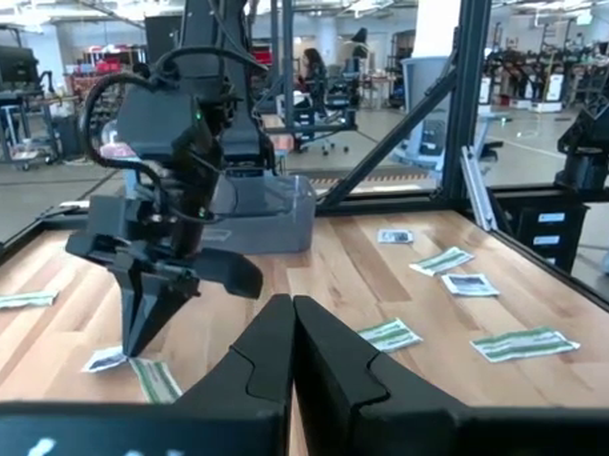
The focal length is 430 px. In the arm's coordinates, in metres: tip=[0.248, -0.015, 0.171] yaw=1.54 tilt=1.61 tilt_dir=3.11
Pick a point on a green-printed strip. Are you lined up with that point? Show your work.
Green-printed strip: pixel (541, 331)
Where the gripper would land, going straight down: below the picture
Gap right in the picture ~ 0.259 m
Gap up in the picture ~ 0.273 m
Picture right, in the arm's axes = (cos(yaw), sin(yaw)) = (cos(1.54), sin(1.54)) = (0.031, 1.000)
Picture up, in the arm's axes = (-sin(yaw), cos(yaw)) = (-1.000, 0.031)
Move = gap right * picture right + gap up * picture up = 0.259 * (0.031, 1.000) + 0.273 * (-1.000, 0.031) = (-0.265, 0.267) m
Goal = tip + move = (0.248, -0.015) + (-0.265, 0.267) = (-0.017, 0.252) m
Distance to move = sqrt((-0.265)**2 + 0.267**2) = 0.376 m
Lined up (within 0.02 m)? 0.376 >= 0.02, so no
